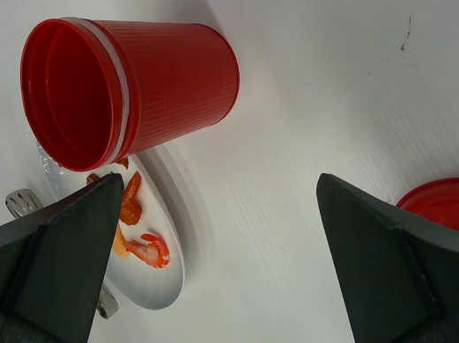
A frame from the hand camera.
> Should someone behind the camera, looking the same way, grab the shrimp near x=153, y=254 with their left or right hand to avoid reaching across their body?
Left.
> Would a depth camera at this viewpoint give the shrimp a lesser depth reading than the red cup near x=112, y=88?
No.
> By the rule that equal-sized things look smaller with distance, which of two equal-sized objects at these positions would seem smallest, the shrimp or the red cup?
The shrimp.
